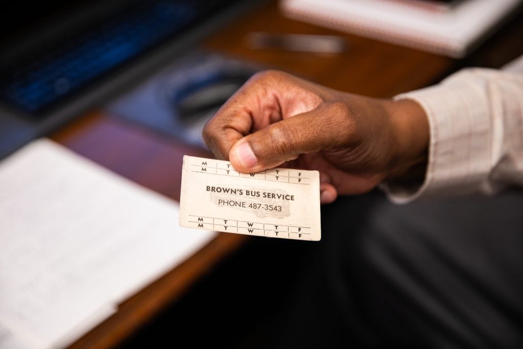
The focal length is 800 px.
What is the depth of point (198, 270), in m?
0.526
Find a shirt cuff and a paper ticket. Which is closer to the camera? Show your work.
Shirt cuff: at (451, 140), depth ≈ 54.5 cm
Paper ticket: at (250, 200), depth ≈ 44.5 cm
Comparison: 44.5 < 54.5
Closer to the camera: paper ticket
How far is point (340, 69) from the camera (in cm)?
68.9
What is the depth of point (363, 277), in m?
0.660
